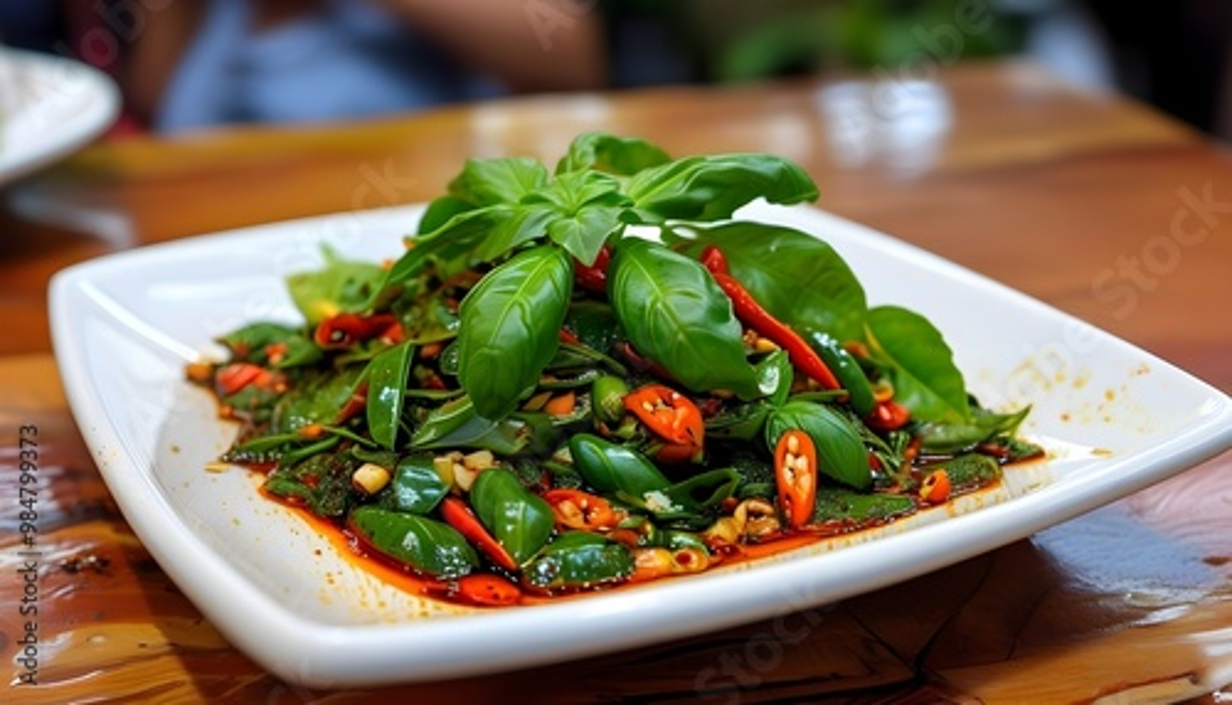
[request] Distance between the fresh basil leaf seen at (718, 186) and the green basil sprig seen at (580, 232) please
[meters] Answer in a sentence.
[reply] The distance from the fresh basil leaf seen at (718, 186) to the green basil sprig seen at (580, 232) is 0.039 metres.
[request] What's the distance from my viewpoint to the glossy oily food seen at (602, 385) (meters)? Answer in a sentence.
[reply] The glossy oily food seen at (602, 385) sits 0.494 metres from the camera.
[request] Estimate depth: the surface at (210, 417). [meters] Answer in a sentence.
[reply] The scene depth at the surface at (210, 417) is 0.549 metres.
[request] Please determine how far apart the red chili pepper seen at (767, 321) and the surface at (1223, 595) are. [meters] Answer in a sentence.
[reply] The segment joining the red chili pepper seen at (767, 321) and the surface at (1223, 595) has a length of 0.108 metres.
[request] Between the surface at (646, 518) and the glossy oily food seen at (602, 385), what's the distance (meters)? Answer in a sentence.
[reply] From the surface at (646, 518) to the glossy oily food seen at (602, 385) it is 0.032 metres.
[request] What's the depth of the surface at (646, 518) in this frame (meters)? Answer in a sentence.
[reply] The camera is separated from the surface at (646, 518) by 0.478 metres.
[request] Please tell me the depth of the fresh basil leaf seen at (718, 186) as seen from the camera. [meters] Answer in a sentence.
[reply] The distance from the camera to the fresh basil leaf seen at (718, 186) is 0.506 metres.
